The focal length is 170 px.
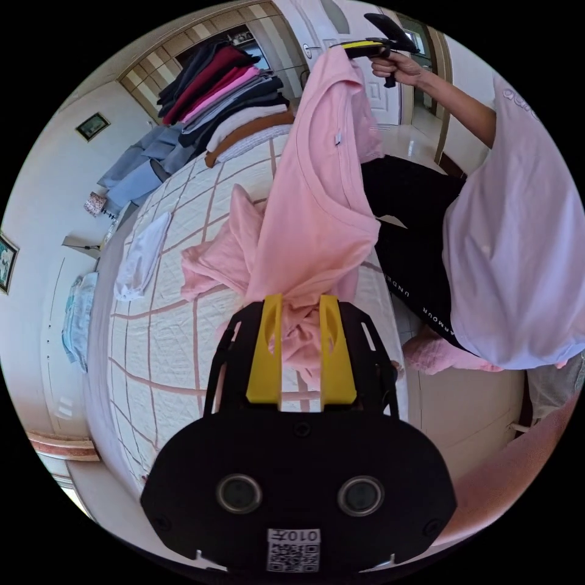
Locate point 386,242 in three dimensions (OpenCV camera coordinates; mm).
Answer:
(265, -162, 437)

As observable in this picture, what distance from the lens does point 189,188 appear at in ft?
1.979

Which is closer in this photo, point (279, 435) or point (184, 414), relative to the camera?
point (279, 435)

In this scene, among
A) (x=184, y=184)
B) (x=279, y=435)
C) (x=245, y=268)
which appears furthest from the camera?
(x=184, y=184)

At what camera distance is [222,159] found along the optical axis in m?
0.565

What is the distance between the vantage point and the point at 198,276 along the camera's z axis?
1.153ft

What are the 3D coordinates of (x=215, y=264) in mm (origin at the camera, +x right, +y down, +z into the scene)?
(-156, -67, 315)

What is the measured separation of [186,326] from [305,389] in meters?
0.314

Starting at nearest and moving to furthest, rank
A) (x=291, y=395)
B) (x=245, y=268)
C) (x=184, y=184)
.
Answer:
1. (x=291, y=395)
2. (x=245, y=268)
3. (x=184, y=184)

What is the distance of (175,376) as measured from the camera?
345 mm

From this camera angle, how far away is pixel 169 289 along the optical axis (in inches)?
17.04

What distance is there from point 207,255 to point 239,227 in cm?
8.9

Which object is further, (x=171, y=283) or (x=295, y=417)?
(x=171, y=283)

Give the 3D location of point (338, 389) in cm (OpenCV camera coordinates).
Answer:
(1.9, 3.8, 6.5)

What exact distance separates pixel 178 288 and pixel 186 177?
2.384 ft

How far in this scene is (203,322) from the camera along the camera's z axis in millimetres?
352

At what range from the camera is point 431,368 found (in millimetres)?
449

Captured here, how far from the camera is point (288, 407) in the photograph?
0.833ft

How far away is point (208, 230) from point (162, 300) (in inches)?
10.04

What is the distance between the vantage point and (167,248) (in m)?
0.503

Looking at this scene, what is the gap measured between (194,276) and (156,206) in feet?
2.642

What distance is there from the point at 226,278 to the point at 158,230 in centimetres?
53.4
